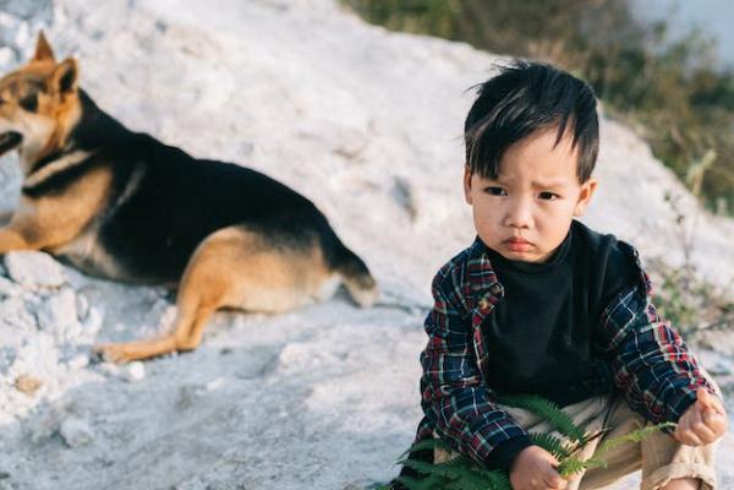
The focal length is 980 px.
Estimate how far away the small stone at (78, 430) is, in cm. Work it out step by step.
Endpoints: (59, 432), (93, 432)
Real size ≈ 14.1 cm
Size in the image = 93 - 59 = 34 px
Distance = focal length · real size / size in the image = 980 · 14.1 / 34 = 406.4 cm
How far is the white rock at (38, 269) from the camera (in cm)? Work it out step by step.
Endpoints: (5, 268), (63, 268)
Real size ≈ 29.5 cm
Size in the image = 63 - 5 = 58 px
Distance = focal length · real size / size in the image = 980 · 29.5 / 58 = 498.4 cm
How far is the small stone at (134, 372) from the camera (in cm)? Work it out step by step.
Endpoints: (126, 371), (145, 371)
Real size ≈ 9.0 cm
Size in the image = 145 - 126 = 19 px
Distance = focal length · real size / size in the image = 980 · 9.0 / 19 = 464.2 cm
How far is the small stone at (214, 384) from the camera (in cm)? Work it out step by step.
Endpoints: (206, 389), (226, 379)
Real size ≈ 9.6 cm
Size in the image = √((226 - 206)² + (389 - 379)²) = 22 px
Distance = focal length · real size / size in the image = 980 · 9.6 / 22 = 427.6 cm
